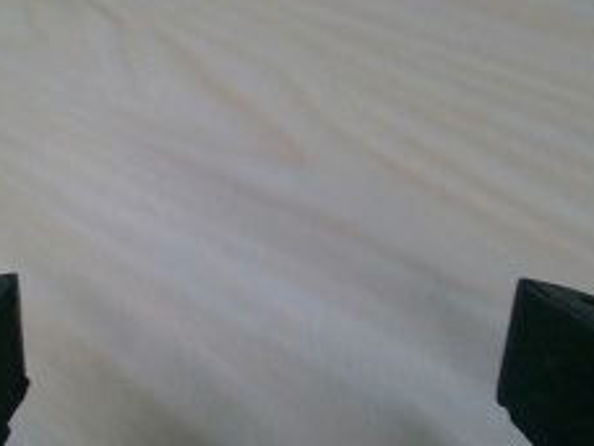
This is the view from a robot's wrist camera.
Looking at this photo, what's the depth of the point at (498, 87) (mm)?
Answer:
Around 178 mm.
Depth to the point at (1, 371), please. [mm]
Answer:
Around 77 mm.
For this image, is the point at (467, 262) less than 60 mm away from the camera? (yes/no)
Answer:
No.
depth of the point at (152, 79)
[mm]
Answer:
Around 173 mm.
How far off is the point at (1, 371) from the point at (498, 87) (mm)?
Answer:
Around 155 mm.
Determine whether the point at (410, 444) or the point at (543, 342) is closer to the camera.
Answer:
The point at (543, 342).
